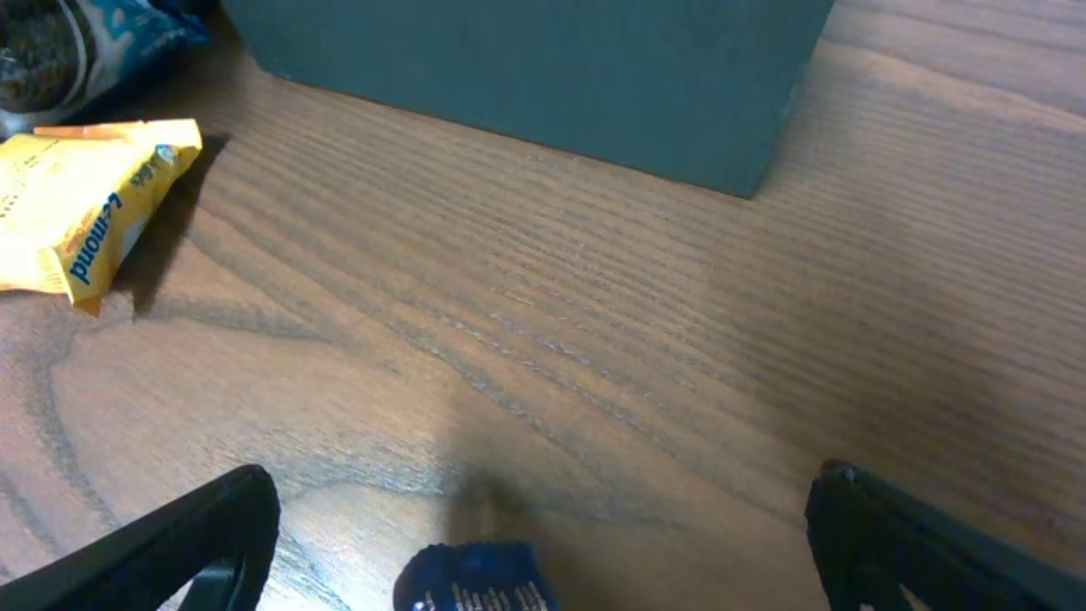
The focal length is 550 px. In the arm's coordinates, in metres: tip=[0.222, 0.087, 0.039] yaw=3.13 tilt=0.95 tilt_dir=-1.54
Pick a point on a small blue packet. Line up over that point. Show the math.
Small blue packet: pixel (472, 576)
Going straight down, the gripper lands at: (551, 540)
Error right in the picture ≈ -0.016 m
Error up in the picture ≈ -0.009 m
Picture right, in the arm's axes = (cos(yaw), sin(yaw)) = (cos(3.13), sin(3.13)) = (-1.000, 0.012)
Picture up, in the arm's axes = (-sin(yaw), cos(yaw)) = (-0.012, -1.000)
Move = error right * picture right + error up * picture up = -0.016 * (-1.000, 0.012) + (-0.009) * (-0.012, -1.000) = (0.016, 0.009) m
New position = tip + move = (0.222, 0.087) + (0.016, 0.009) = (0.238, 0.096) m
Distance to move = sqrt(0.016^2 + 0.009^2) = 0.018 m
Lined up to begin with (within 0.02 m)? 0.018 < 0.02, so yes
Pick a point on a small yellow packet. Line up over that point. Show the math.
Small yellow packet: pixel (89, 177)
Going straight down, the gripper lands at: (551, 540)
Error right in the picture ≈ -0.146 m
Error up in the picture ≈ 0.104 m
Picture right, in the arm's axes = (cos(yaw), sin(yaw)) = (cos(3.13), sin(3.13)) = (-1.000, 0.012)
Picture up, in the arm's axes = (-sin(yaw), cos(yaw)) = (-0.012, -1.000)
Move = error right * picture right + error up * picture up = -0.146 * (-1.000, 0.012) + 0.104 * (-0.012, -1.000) = (0.145, -0.106) m
New position = tip + move = (0.222, 0.087) + (0.145, -0.106) = (0.367, -0.019) m
Distance to move = sqrt(0.145^2 + (-0.106)^2) = 0.180 m
Lined up to begin with (within 0.02 m)? 0.180 >= 0.02, so no
